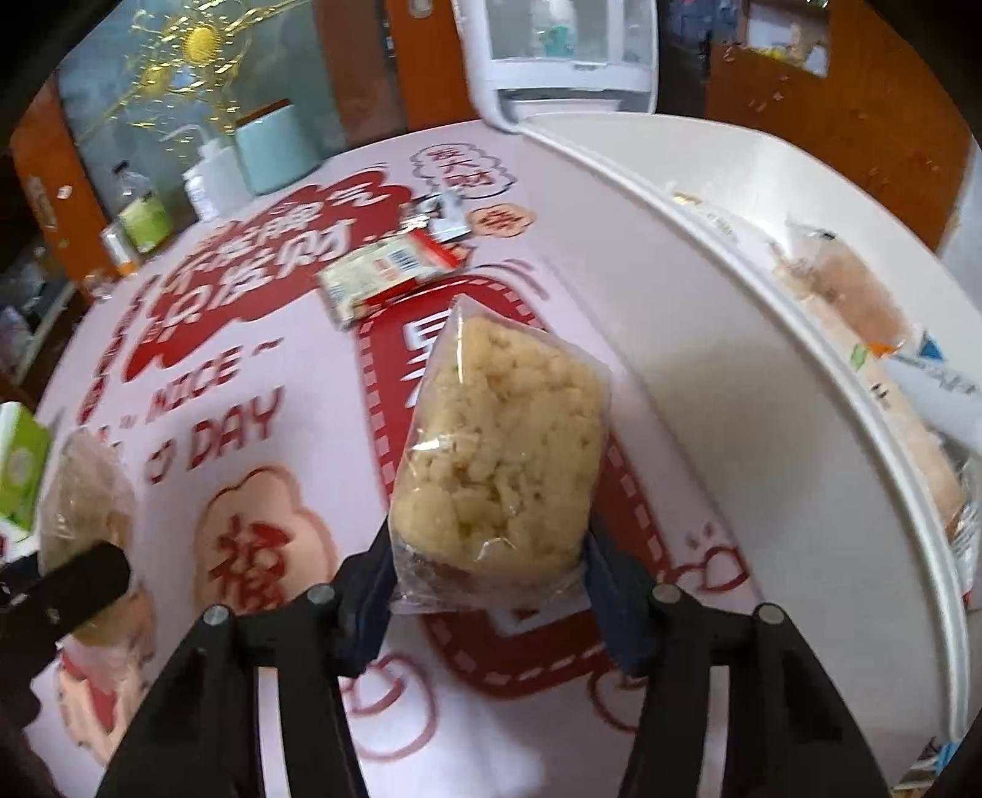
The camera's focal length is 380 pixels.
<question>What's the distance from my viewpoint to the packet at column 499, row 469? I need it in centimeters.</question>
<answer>10 centimeters</answer>
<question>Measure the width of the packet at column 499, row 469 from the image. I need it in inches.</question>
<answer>2 inches</answer>
